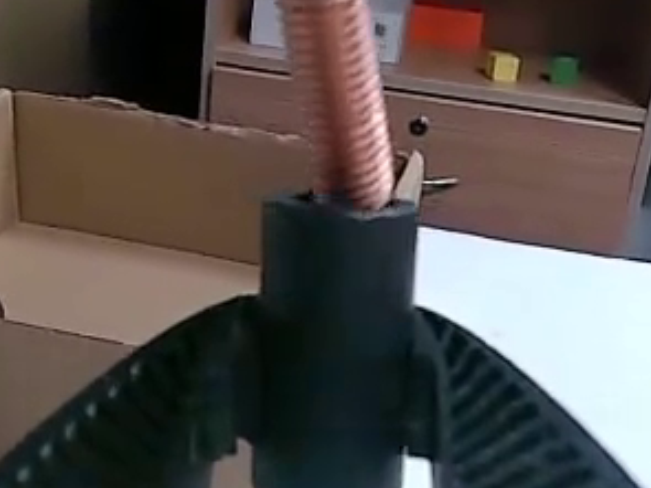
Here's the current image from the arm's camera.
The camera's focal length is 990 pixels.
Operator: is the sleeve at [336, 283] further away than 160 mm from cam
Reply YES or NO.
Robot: NO
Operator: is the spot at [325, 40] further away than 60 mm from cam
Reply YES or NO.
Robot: YES
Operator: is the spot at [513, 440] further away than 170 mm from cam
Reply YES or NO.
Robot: NO
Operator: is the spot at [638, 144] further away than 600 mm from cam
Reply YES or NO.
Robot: YES
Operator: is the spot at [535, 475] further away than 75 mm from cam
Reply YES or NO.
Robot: YES
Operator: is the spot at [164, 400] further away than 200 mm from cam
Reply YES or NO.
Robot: NO
